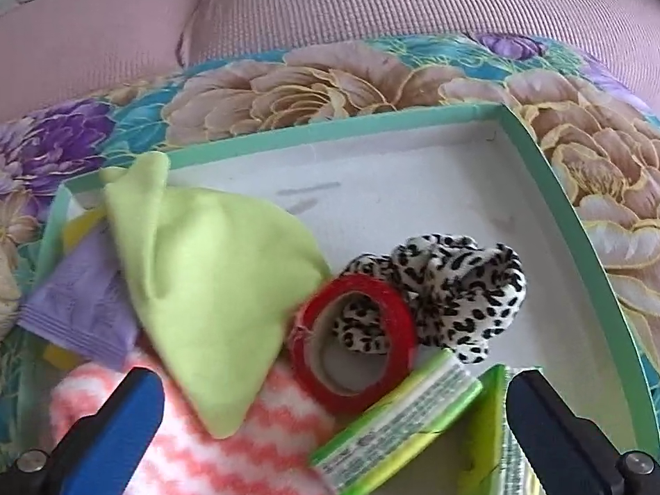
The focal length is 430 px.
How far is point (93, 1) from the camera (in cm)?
49.6
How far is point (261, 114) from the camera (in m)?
0.299
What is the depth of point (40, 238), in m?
0.254
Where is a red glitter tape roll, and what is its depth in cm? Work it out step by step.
Position in the image: (314, 320)
Edges: (302, 386), (403, 298)
Size in pixels = sqrt((403 - 302)^2 + (386 - 298)^2) = 134 px
Real size: about 5.7 cm
Distance from the camera = focal length * real size / size in pixels = 430 * 5.7 / 134 = 18.3 cm
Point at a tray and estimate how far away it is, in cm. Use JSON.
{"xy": [372, 182], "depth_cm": 25.2}
